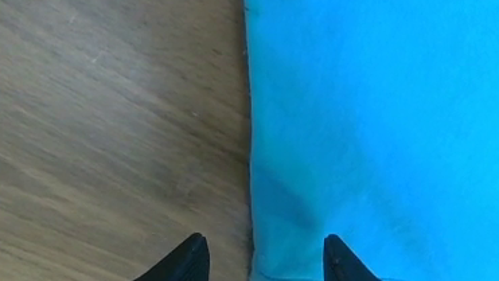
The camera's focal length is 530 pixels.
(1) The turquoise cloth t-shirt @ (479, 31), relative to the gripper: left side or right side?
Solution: right
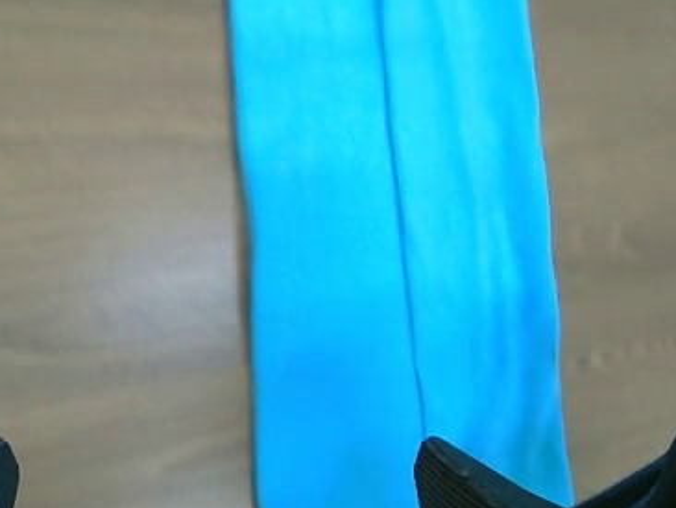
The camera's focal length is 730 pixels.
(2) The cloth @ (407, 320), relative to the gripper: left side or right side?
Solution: right
